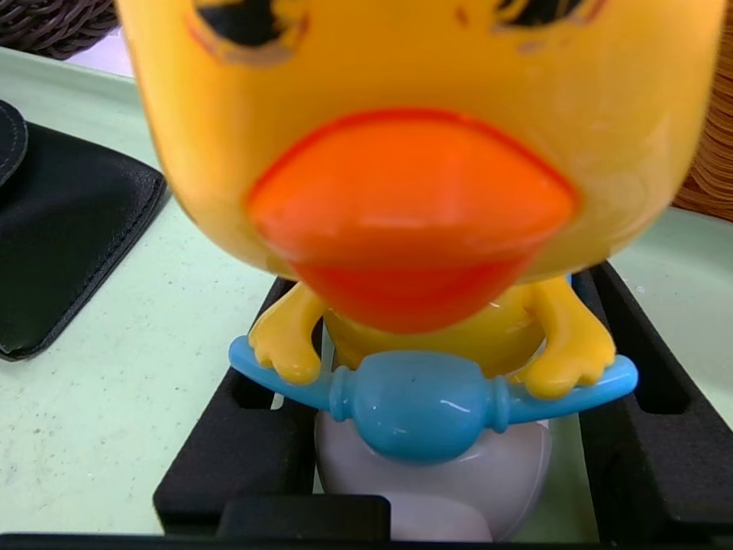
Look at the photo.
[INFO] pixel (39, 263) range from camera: 6 inches
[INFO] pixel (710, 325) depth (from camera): 4 inches
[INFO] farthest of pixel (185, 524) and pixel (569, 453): Pixel (569, 453)
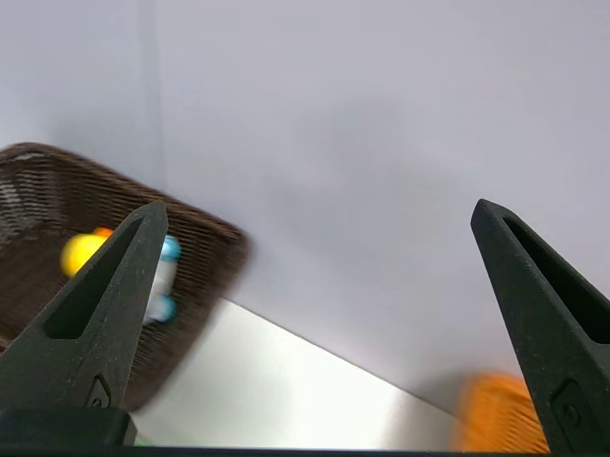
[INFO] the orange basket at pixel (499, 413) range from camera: 13 inches
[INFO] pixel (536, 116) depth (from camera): 9 inches
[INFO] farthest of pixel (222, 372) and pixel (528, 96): Pixel (222, 372)
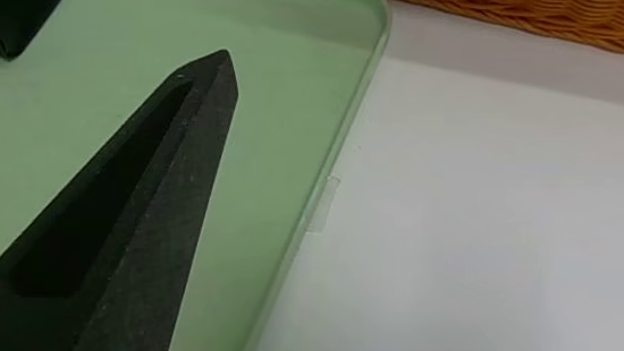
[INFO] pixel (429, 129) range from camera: 14 inches
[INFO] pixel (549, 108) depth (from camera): 15 inches
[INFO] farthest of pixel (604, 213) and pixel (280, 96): Pixel (280, 96)
